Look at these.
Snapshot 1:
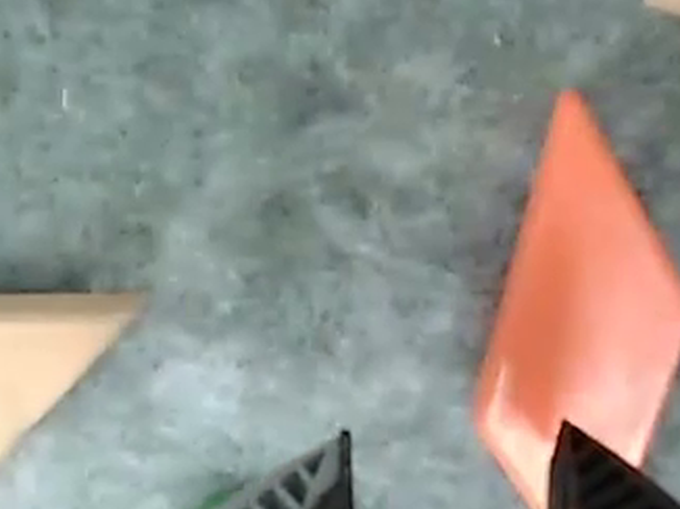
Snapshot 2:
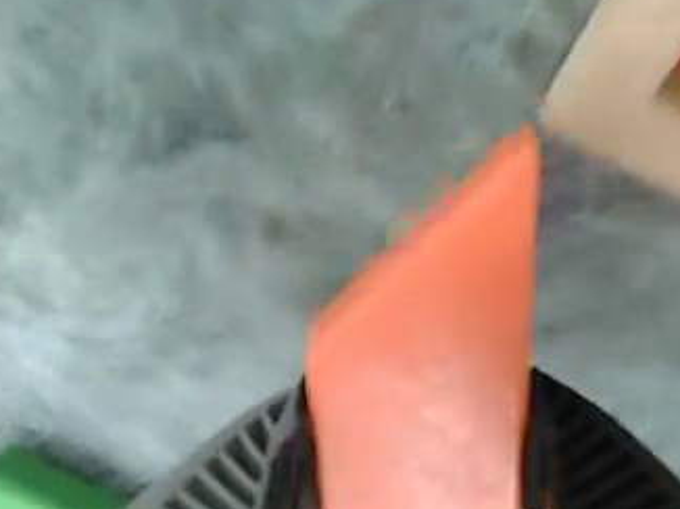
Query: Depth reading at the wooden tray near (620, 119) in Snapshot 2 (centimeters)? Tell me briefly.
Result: Close to 11 centimeters.
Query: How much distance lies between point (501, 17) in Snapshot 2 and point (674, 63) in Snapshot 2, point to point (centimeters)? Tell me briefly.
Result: Around 2 centimeters.
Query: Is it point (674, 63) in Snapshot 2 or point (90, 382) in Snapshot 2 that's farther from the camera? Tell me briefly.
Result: Point (90, 382) in Snapshot 2, I'd say.
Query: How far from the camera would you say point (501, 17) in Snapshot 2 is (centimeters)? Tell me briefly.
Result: Its depth is about 11 centimeters.
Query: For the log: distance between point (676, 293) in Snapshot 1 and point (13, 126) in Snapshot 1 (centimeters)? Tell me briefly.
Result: roughly 8 centimeters
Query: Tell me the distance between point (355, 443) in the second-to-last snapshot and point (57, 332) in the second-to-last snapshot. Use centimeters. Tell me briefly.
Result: ~4 centimeters
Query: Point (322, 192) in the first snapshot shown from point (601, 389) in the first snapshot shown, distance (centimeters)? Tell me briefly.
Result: Roughly 4 centimeters.
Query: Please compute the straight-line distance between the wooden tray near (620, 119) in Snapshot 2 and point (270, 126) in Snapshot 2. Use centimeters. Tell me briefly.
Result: Somewhere around 4 centimeters.
